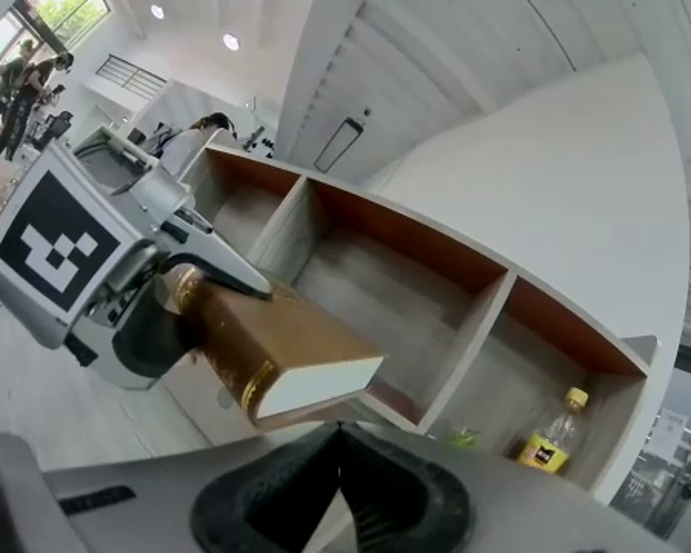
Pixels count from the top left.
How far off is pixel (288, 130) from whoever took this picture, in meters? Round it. Depth: 2.87 meters.
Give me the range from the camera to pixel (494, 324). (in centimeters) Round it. Around 33 centimeters.
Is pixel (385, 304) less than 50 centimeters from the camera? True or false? True
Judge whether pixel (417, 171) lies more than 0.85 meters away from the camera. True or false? True
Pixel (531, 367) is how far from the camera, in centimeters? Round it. The depth is 29 centimeters.
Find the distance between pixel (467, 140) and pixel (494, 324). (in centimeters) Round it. Best guess: 146 centimeters.
